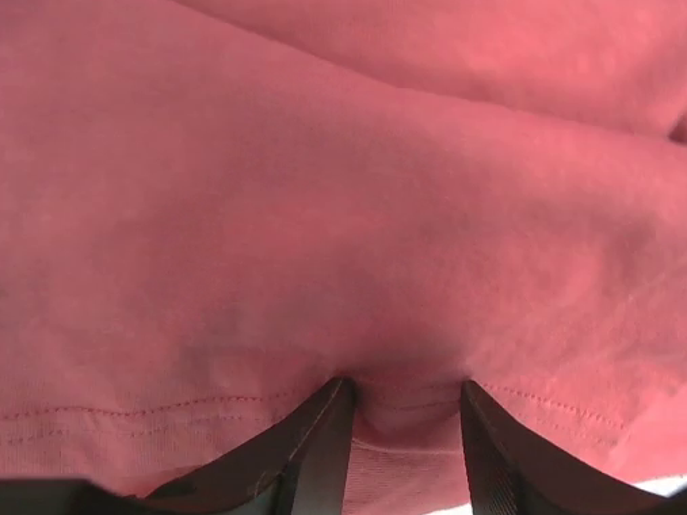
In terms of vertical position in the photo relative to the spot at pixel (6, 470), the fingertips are further up.
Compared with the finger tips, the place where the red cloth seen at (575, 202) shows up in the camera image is higher.
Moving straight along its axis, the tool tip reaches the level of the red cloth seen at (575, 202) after 2 cm.
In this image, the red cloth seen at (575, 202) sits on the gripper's right.
